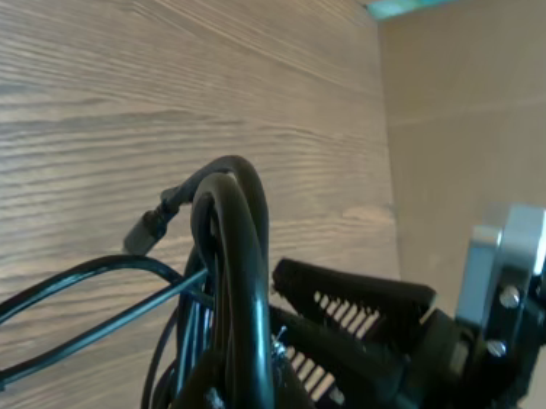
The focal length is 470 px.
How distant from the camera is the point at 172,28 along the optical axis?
1.457 feet

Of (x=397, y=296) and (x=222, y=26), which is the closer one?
(x=397, y=296)

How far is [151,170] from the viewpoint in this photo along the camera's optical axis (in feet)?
1.342

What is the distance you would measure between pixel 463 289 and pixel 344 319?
0.291 feet

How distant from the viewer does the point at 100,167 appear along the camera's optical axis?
0.364m

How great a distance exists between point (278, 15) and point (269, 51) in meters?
0.061

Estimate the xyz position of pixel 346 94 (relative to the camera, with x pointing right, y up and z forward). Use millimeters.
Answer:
(120, 181, 789)

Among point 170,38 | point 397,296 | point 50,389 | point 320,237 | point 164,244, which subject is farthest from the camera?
point 320,237

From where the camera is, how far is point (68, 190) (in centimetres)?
33.8

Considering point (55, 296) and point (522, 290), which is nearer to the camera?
point (522, 290)

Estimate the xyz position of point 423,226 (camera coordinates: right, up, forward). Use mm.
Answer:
(290, -44, 928)

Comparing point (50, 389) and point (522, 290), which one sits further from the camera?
point (50, 389)

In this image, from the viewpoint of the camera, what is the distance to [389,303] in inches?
8.98

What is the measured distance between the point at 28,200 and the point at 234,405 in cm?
28.7

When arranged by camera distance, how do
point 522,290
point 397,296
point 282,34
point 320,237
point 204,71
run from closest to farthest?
point 522,290, point 397,296, point 204,71, point 282,34, point 320,237

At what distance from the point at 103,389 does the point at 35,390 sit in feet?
0.186

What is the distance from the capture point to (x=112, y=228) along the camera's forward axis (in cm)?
36.9

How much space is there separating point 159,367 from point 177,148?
0.646ft

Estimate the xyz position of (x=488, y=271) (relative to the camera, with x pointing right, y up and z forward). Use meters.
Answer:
(0.074, -0.023, 0.165)

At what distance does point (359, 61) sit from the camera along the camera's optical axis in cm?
85.1

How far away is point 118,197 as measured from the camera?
37.7 centimetres

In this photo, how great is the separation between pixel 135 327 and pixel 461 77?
29.43 inches

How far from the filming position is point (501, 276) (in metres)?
0.162
